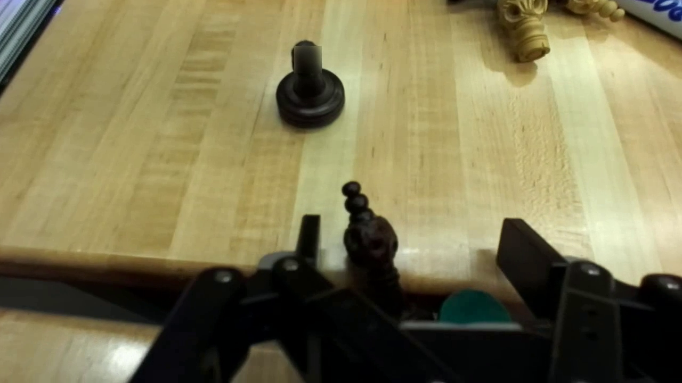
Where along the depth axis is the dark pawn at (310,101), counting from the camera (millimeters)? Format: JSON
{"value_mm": 197}

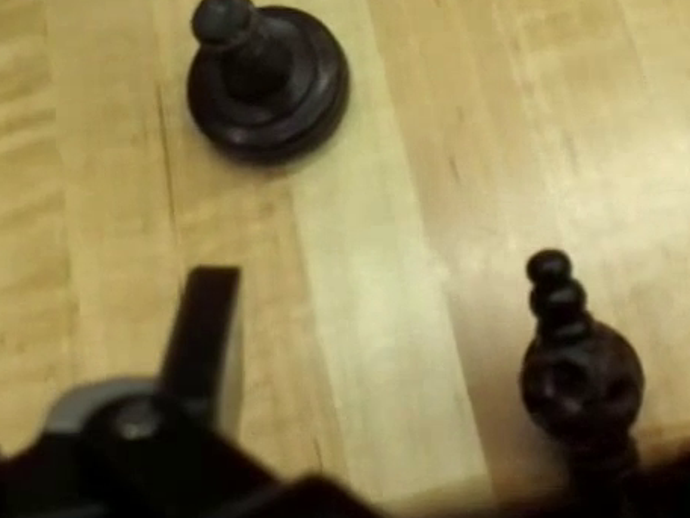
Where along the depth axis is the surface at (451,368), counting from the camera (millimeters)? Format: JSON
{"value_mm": 225}

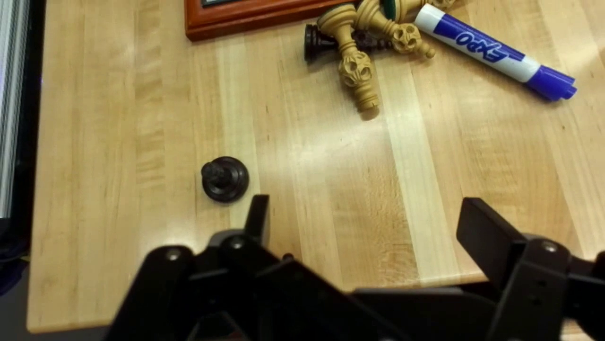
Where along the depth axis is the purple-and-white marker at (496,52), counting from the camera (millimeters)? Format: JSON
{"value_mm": 247}

